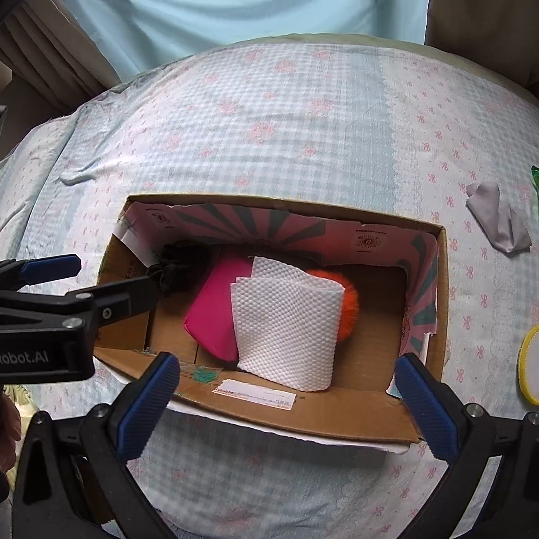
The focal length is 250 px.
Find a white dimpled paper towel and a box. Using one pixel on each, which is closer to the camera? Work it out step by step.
White dimpled paper towel: pixel (285, 311), depth ≈ 20.0 cm
Box: pixel (357, 409), depth ≈ 17.2 cm
Comparison: 17.2 < 20.0
Closer: box
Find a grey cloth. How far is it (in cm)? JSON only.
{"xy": [493, 212], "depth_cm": 21.7}
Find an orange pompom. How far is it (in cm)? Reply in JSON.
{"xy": [350, 300], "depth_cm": 20.5}
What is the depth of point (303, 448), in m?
0.212
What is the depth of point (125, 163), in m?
0.362
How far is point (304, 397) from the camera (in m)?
0.188
